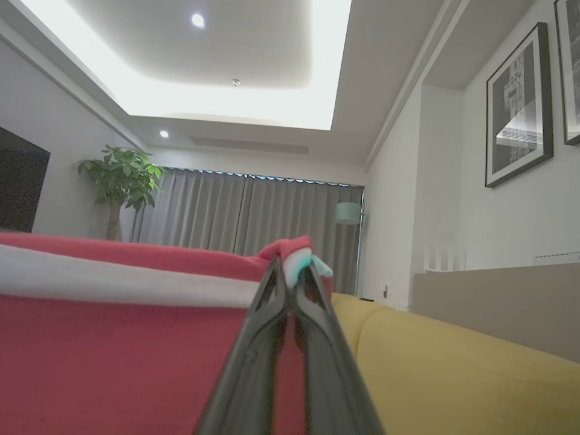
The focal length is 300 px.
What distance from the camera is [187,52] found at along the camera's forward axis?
103.24 inches

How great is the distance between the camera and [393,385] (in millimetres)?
882

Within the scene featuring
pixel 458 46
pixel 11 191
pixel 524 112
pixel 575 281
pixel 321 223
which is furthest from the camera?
pixel 321 223

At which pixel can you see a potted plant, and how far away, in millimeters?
(121,175), 3109 millimeters

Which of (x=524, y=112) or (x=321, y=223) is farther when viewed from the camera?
(x=321, y=223)

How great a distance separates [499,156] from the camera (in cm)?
146.9

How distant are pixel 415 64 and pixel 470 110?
51.1 centimetres

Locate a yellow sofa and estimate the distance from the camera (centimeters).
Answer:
[475, 362], 58.2 centimeters

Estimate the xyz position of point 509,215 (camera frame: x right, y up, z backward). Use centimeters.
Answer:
(102.4, 1.0, -138.0)

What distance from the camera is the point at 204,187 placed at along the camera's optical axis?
4006 millimetres

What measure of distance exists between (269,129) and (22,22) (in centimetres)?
216.2

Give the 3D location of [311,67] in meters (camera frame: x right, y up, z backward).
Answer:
(0.177, 1.234, -2.563)

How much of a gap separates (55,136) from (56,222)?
0.774m

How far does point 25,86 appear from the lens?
7.824 ft

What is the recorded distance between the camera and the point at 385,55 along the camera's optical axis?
2.173 metres

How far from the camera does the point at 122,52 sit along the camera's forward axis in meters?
2.709

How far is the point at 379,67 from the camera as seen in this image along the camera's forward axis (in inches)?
89.66

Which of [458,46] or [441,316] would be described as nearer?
[441,316]

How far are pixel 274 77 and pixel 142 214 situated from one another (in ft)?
8.169
